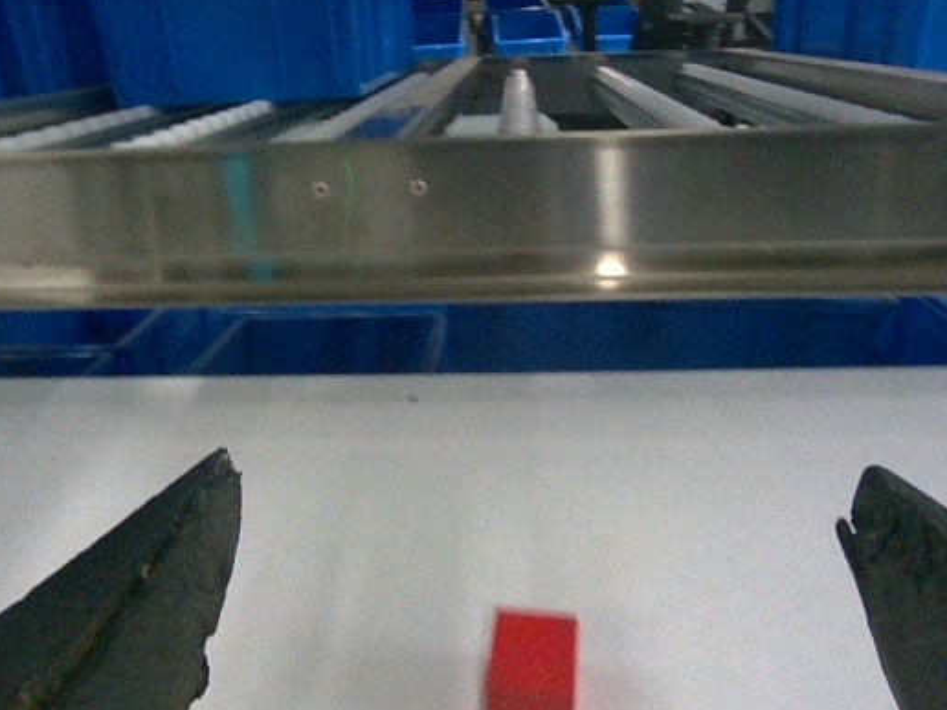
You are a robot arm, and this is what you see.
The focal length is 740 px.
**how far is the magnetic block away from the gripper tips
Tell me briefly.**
Close to 0.226 metres.

